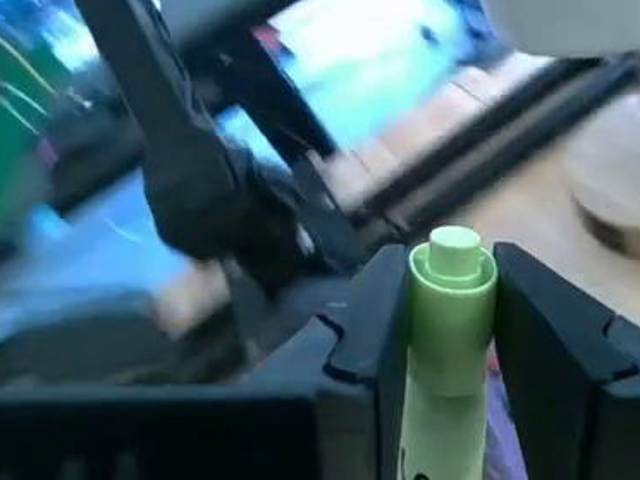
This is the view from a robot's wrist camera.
Guess how far the green marker is from the lens.
Roughly 9.3 cm from the viewpoint.
wrist cam: the green marker above or below the jaws' center line, how far
0.9 cm up in the wrist view.
